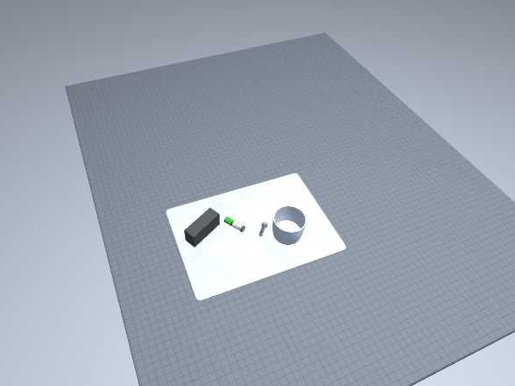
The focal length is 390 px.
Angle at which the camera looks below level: 50 degrees
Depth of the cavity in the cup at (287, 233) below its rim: 48mm
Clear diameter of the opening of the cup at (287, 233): 66mm
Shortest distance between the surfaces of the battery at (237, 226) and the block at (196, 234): 10mm
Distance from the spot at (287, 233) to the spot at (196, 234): 190mm
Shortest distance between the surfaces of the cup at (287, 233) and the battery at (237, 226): 60mm
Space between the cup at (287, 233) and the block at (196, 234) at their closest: 117mm
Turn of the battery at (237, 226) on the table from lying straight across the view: 33 degrees
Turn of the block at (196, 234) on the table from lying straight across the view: 52 degrees
